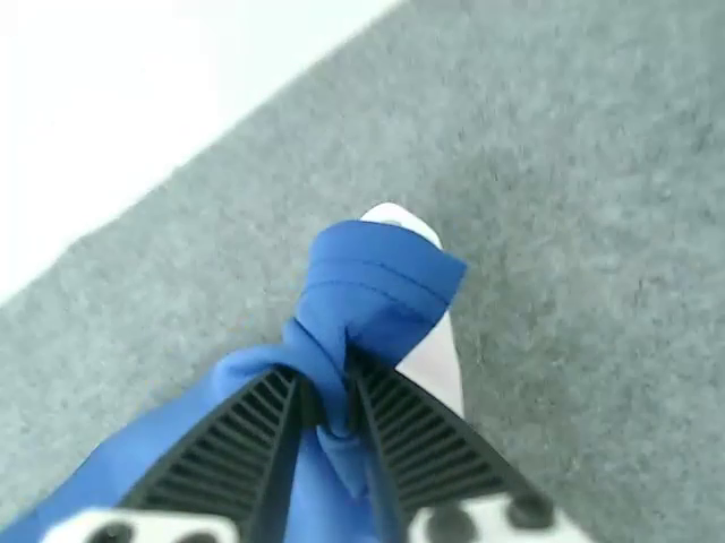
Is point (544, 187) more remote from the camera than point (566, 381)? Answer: Yes.
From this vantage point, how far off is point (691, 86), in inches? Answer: About 13.3 inches.
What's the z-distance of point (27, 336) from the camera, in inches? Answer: About 16.8 inches.
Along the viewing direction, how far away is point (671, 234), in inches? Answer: About 12.1 inches.
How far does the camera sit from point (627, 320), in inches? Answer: About 11.7 inches.
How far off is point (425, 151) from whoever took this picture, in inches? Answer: About 15.0 inches.
